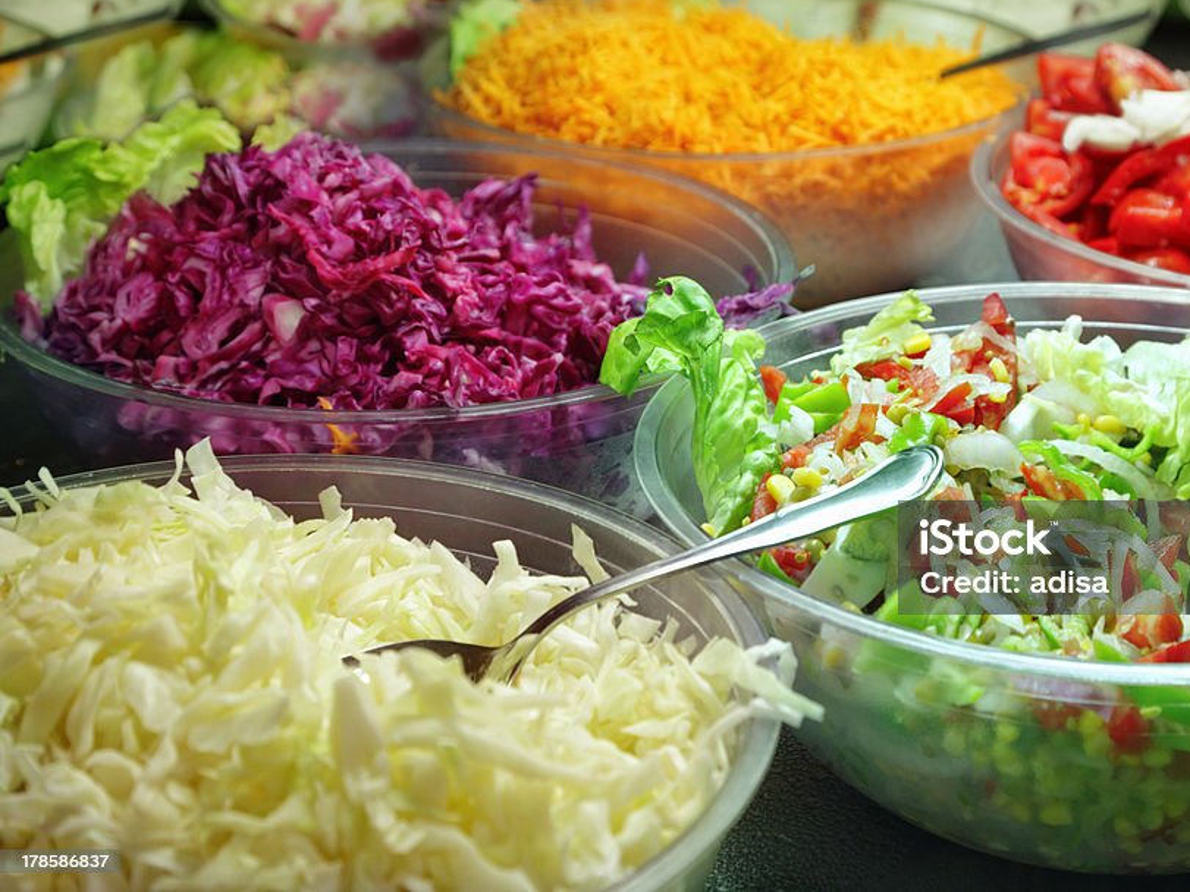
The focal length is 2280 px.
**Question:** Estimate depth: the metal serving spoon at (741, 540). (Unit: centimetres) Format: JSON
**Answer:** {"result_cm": 68.6}

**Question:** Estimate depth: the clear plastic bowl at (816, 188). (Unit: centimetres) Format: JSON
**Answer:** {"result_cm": 97.9}

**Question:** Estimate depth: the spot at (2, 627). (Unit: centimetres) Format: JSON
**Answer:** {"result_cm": 64.9}

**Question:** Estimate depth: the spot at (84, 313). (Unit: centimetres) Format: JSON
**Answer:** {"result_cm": 85.2}

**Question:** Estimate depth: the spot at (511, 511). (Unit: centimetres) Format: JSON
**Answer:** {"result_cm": 72.8}

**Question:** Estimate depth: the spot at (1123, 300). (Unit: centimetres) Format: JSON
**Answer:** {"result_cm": 85.4}

